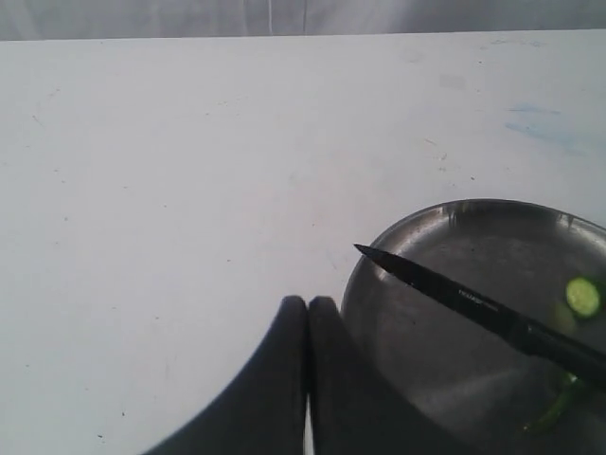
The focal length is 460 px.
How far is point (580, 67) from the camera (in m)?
0.613
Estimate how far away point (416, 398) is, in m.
0.290
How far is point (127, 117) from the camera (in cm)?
49.6
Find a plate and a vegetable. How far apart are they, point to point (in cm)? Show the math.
Plate: pixel (516, 251), depth ~ 37.6 cm
Vegetable: pixel (581, 291), depth ~ 33.2 cm
Offset in the image plane ~ 3.5 cm
Depth offset = 37.6 - 33.2 = 4.4 cm
Distance = sqrt(offset in the image plane**2 + depth offset**2) = sqrt(3.5**2 + 4.4**2) = 5.6 cm
